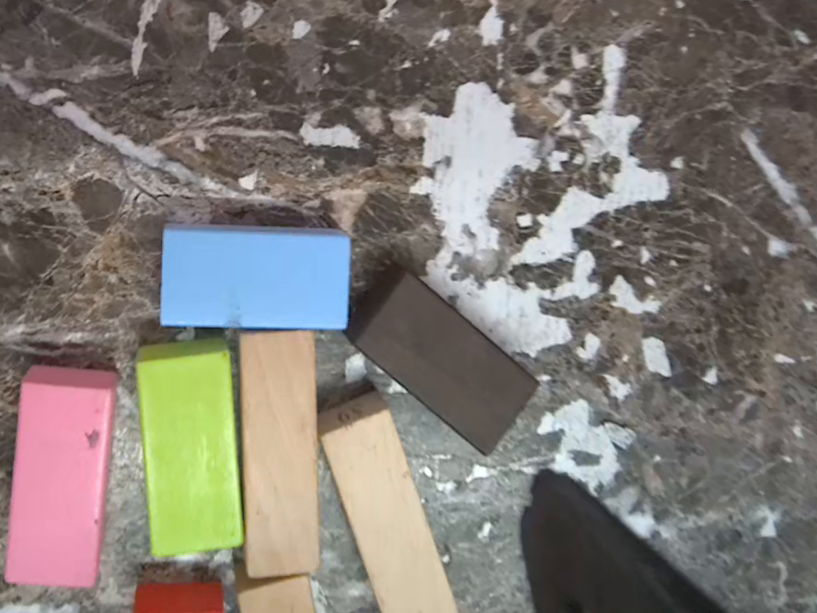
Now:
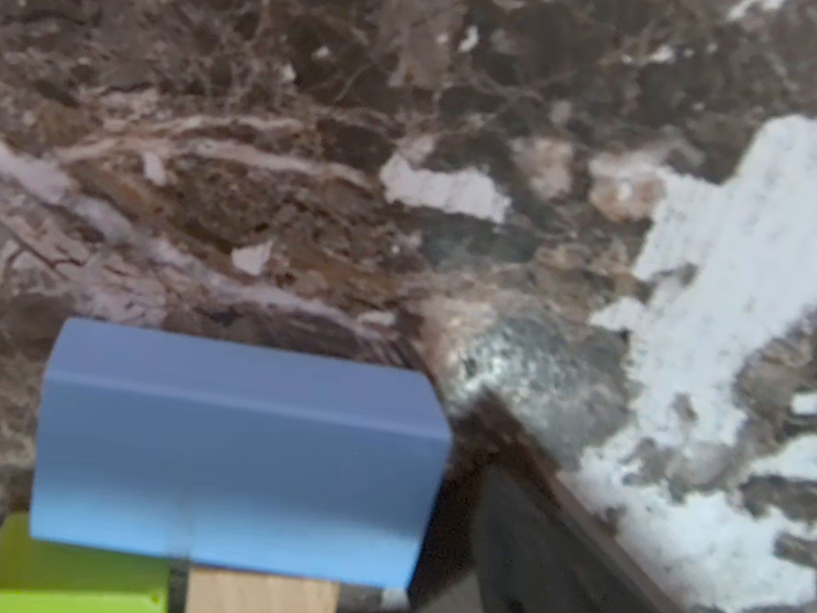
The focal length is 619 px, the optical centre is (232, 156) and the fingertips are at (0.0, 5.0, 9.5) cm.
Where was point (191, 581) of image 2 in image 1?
[241, 342]
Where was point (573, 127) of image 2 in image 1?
[378, 100]
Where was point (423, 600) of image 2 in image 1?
[357, 336]
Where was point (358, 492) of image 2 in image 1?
[314, 283]
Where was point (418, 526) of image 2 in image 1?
[346, 299]
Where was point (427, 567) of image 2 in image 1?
[355, 320]
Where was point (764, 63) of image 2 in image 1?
[449, 62]
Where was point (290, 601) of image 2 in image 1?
[291, 344]
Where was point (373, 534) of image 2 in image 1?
[325, 298]
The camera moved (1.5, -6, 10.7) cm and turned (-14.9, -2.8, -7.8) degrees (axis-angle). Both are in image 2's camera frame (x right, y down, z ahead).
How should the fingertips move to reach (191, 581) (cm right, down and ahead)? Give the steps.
Match in image 1: (241, 342)
Lens distortion: small
Corrected for the turn = (241, 342) rotated by (14.9, 2.8, 7.8) degrees = (257, 178)
Disparity in y = 178 - 581 = -403 px
Pixels from centre = 178 - 156 = 22 px
Depth = (focal length · move down - pixels from centre · move ahead) / disparity = (619 · (-6) - 22 · 10.7) / (-403) = (-3714 - 235.4) / (-403) = -3949.4 / (-403) = 9.8 cm
Right of the camera ≈ -0.6 cm
Down from the camera ≈ 6.3 cm
From the fingertips = (right, down, depth) - fingertips = (-0.6, 6.3, 9.8) - (0.0, 5.0, 9.5) = (-0.6, 1.3, 0.3) cm
Is that point where the fingertips would close? maybe
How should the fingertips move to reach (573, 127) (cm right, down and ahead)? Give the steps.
Match in image 1: (378, 100)
Lens distortion: small
Corrected for the turn = (378, 100) rotated by (14.9, 2.8, 7.8) degrees = (438, -47)
Disparity in y = -47 - 127 = -174 px
Pixels from centre = -47 - 156 = -203 px
Depth = (focal length · move down - pixels from centre · move ahead) / disparity = (619 · (-6) - (-203) · 10.7) / (-174) = (-3714 - (-2172.1)) / (-174) = -1541.9 / (-174) = 8.9 cm
Right of the camera = (x - centre x) · depth / focal length = (573 - 232) · 8.9 / 619 = 4.9 cm
Down from the camera = (y - centre y) · depth / focal length = (127 - 156) · 8.9 / 619 = -0.4 cm
From the fingertips = (right, down, depth) - fingertips = (4.9, -0.4, 8.9) - (0.0, 5.0, 9.5) = (4.9, -5.4, -0.6) cm
Is that point where the fingertips would close? no
